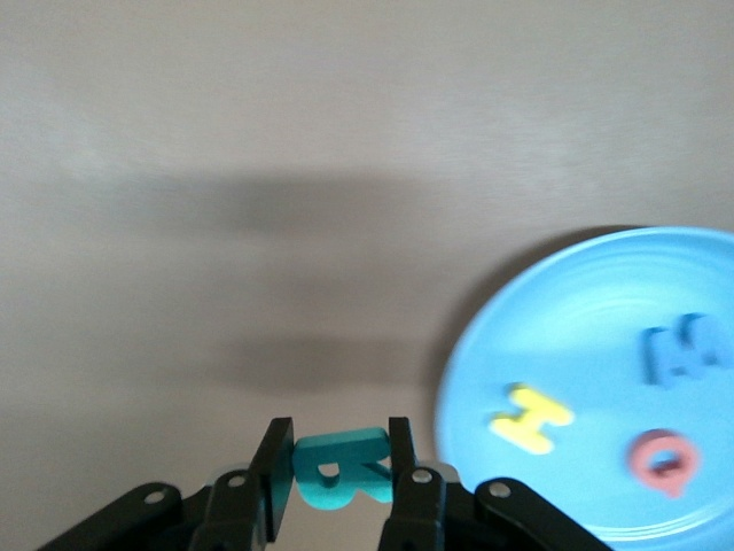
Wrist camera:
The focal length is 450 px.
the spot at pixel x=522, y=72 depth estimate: 8.3 inches
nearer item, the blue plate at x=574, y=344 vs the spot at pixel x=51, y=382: The blue plate at x=574, y=344
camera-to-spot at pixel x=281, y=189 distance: 9.2 inches
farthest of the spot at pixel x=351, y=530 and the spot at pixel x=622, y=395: The spot at pixel x=351, y=530
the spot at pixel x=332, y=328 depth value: 9.7 inches
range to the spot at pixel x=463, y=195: 8.9 inches
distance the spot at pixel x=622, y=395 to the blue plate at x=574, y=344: 1.5 inches
